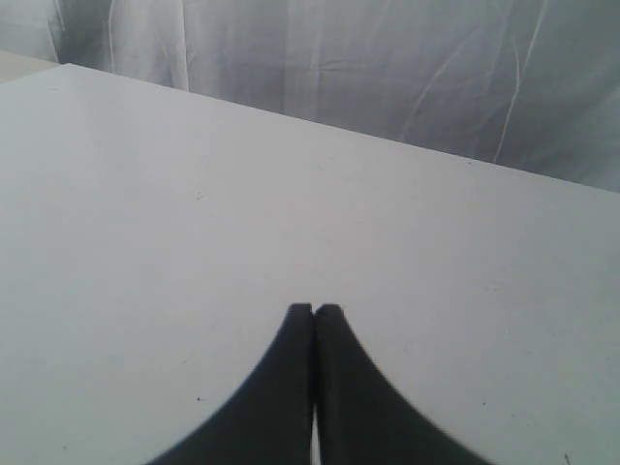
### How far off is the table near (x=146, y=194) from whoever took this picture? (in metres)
Relative to the camera, the table near (x=146, y=194) sits at a depth of 0.499 m.

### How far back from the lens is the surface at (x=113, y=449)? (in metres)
In camera coordinates, the surface at (x=113, y=449) has a depth of 0.269 m.

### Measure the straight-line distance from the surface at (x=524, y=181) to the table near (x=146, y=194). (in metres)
A straight line from the surface at (x=524, y=181) to the table near (x=146, y=194) would be 0.467 m long.

